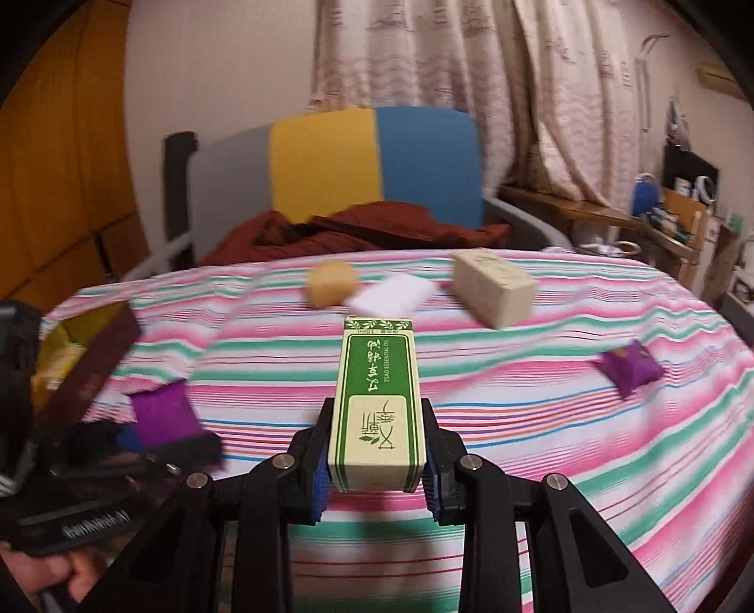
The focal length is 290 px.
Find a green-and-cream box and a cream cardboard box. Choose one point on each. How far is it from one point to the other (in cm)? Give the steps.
Green-and-cream box: at (378, 452), depth: about 8.4 cm
Cream cardboard box: at (495, 290), depth: about 26.4 cm
Difference in the image plane: about 14.0 cm
Depth difference = 26.4 - 8.4 = 18.0 cm
Distance = sqrt(difference in the image plane^2 + depth difference^2) = sqrt(14.0^2 + 18.0^2) = 22.8 cm
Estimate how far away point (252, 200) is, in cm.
89.9
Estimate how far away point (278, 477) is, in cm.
7.0
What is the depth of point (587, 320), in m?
0.276
